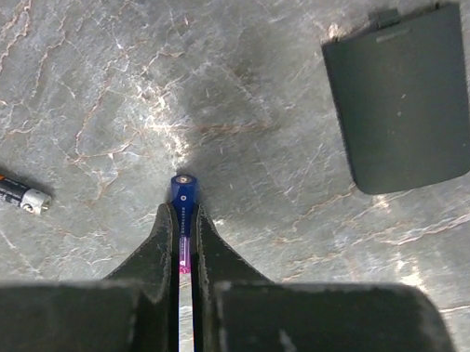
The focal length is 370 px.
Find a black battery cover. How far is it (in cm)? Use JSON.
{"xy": [400, 97], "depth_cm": 11.7}
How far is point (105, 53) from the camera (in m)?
0.134
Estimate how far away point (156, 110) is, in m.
0.139
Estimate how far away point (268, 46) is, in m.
0.123
